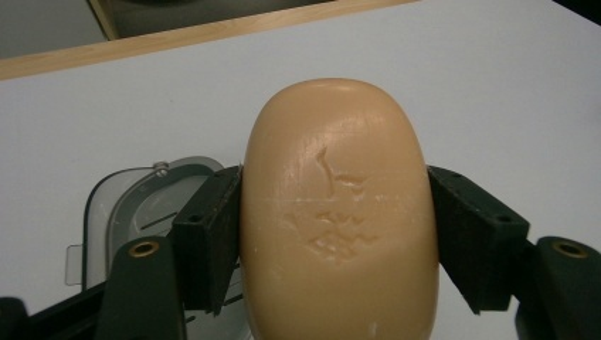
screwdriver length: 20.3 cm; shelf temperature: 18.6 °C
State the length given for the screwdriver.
The screwdriver's length is given as 20.3 cm.

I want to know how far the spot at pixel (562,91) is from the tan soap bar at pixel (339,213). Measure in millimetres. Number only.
406

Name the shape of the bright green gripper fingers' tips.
The fingers are black, not bright green; their tips look blocky.

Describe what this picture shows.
A robot gripper with dark fingers holds a tan bar of soap with worn engraved marks above a white surface, with a grey dish with a clear rim lying behind it.

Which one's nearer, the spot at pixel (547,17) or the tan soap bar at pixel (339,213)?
tan soap bar at pixel (339,213)

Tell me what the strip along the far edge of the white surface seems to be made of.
Wood.

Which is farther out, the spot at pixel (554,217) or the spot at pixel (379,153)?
spot at pixel (554,217)

